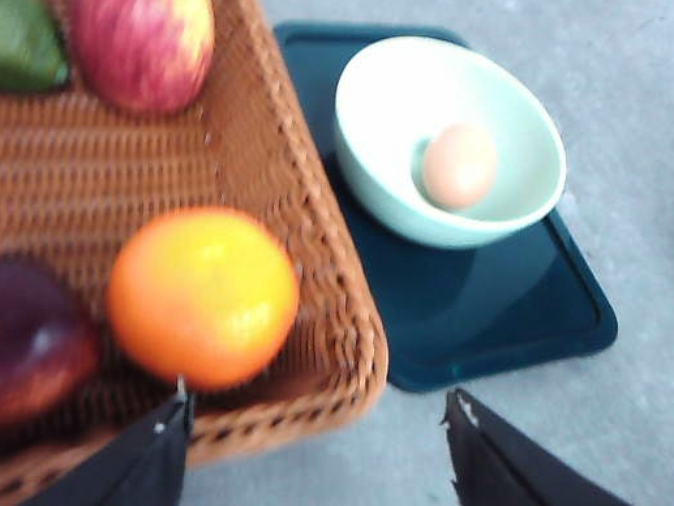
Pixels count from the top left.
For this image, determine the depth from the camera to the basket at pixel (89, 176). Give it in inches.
11.9 in.
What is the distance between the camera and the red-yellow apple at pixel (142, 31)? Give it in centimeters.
27.9 cm.
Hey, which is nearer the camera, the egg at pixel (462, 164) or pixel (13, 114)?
Pixel (13, 114).
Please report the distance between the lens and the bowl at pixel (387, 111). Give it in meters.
0.379 m.
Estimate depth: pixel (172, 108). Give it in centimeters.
31.4 cm.
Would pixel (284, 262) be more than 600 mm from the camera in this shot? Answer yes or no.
No.
